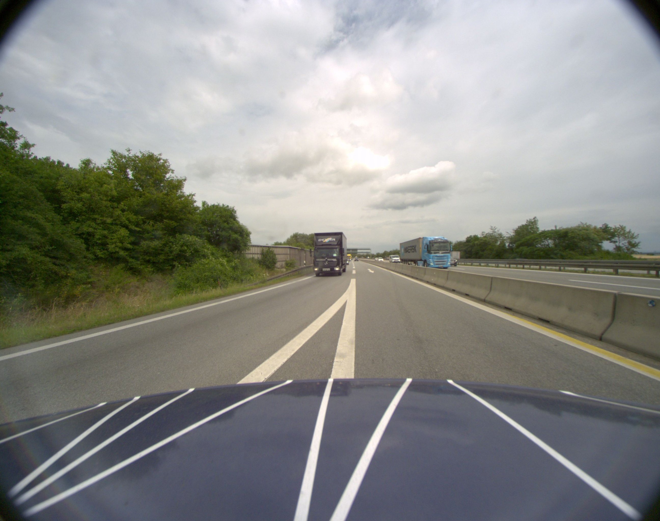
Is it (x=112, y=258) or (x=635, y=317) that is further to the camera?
(x=112, y=258)

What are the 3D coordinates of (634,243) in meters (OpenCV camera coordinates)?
(61.75, -4.09, 47.22)

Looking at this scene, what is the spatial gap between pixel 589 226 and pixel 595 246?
4.52 meters

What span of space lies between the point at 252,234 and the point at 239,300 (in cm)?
976

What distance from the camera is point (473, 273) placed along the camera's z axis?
19638 millimetres

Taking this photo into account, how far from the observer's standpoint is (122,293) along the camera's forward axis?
34.5ft

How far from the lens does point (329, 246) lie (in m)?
19.7

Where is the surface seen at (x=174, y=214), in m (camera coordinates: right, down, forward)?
(-9.21, -2.84, 13.61)

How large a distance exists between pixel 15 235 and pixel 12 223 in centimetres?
75

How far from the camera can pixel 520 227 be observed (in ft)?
207

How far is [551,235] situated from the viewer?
50872mm

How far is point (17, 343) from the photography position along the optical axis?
4798mm

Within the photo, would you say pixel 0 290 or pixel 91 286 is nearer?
pixel 0 290

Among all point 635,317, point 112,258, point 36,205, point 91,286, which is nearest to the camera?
point 635,317

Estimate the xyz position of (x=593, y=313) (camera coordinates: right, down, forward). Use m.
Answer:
(4.68, 0.90, 4.14)

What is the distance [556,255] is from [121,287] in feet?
233

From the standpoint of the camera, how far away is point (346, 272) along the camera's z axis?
25.1 metres

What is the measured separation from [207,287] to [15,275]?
6789mm

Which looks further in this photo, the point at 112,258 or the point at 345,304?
the point at 112,258

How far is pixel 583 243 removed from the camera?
45.8 m

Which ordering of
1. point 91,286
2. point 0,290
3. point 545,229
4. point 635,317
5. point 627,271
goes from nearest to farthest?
1. point 635,317
2. point 0,290
3. point 91,286
4. point 627,271
5. point 545,229

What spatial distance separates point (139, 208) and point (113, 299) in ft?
16.5

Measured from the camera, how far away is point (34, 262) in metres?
7.65
